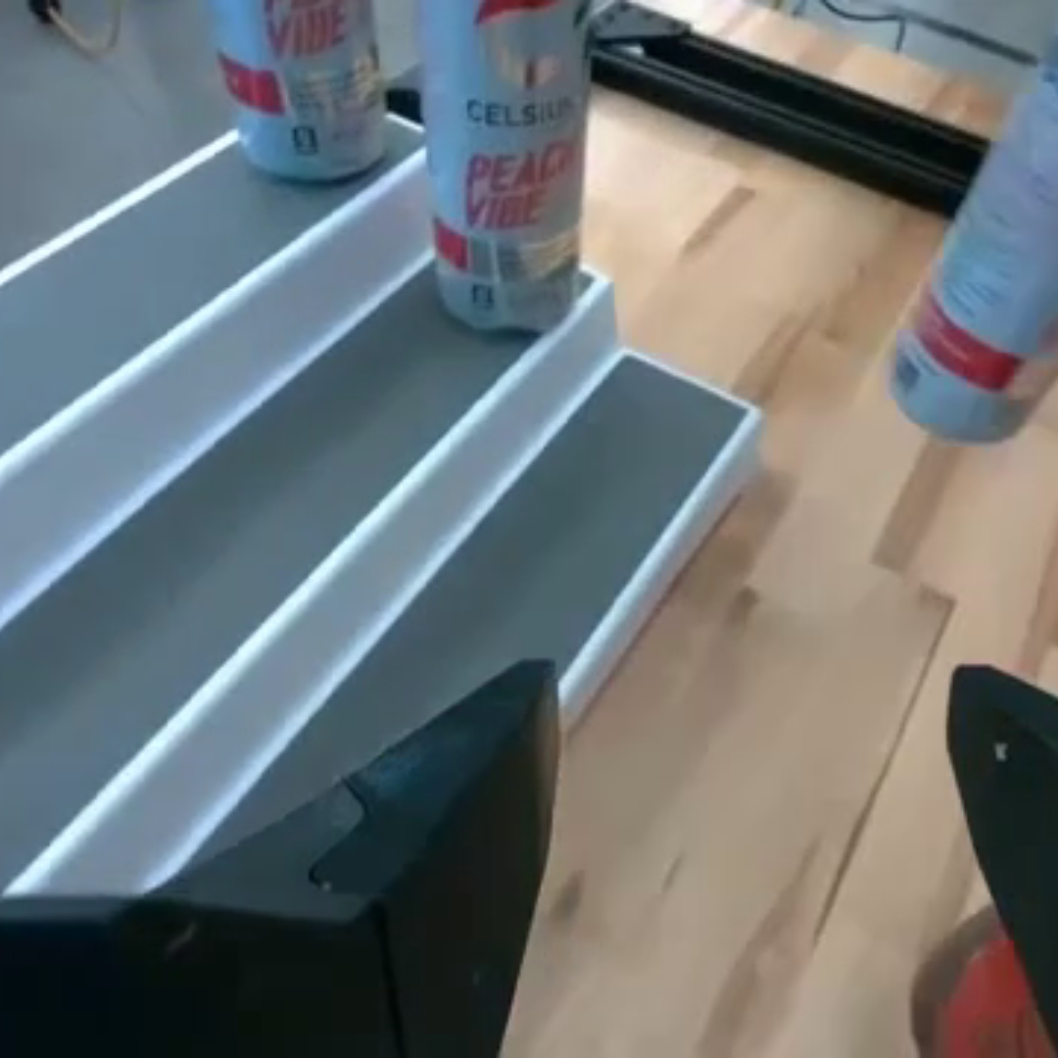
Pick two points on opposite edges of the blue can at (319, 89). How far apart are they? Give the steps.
True size ~ 5.4 cm
Endpoints: (227, 89), (380, 89)
Size in pixels = 380 - 227 = 153 px
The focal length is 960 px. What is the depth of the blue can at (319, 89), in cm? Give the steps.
Depth = focal length * true size / size in pixels = 960 * 5.4 / 153 = 33.9 cm
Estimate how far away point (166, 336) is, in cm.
31.7
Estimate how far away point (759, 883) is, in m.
0.344
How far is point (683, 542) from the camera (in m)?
0.399
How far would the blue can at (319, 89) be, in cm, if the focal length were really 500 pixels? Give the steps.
Depth = focal length * true size / size in pixels = 500 * 5.4 / 153 = 17.6 cm
